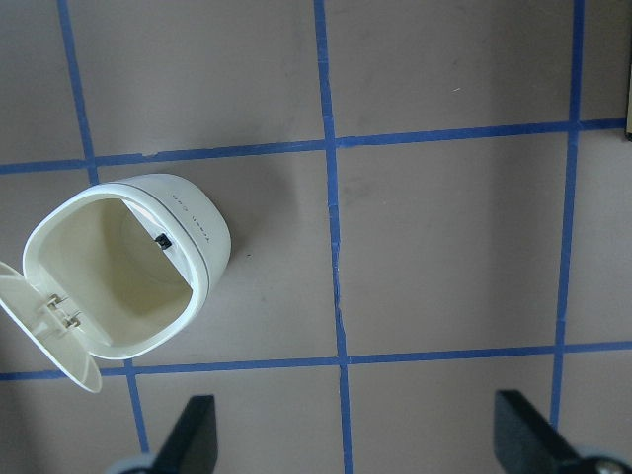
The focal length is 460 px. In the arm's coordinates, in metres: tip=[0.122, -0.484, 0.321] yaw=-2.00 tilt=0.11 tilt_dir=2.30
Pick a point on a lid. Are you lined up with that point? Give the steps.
Lid: at (34, 311)
Spot straight below the gripper: (343, 235)
Gap right in the picture ≈ -0.227 m
Gap up in the picture ≈ -0.026 m
Picture right, in the arm's axes = (cos(yaw), sin(yaw)) = (cos(-2.00), sin(-2.00)) = (-0.416, -0.909)
Picture up, in the arm's axes = (-sin(yaw), cos(yaw)) = (0.909, -0.416)
Move = gap right × picture right + gap up × picture up = -0.227 × (-0.416, -0.909) + (-0.026) × (0.909, -0.416) = (0.071, 0.217) m
Goal = tip + move = (0.122, -0.484) + (0.071, 0.217) = (0.193, -0.267) m
Distance to move = √(0.071² + 0.217²) = 0.228 m
Lined up (within 0.02 m)? 0.228 ≥ 0.02, so no
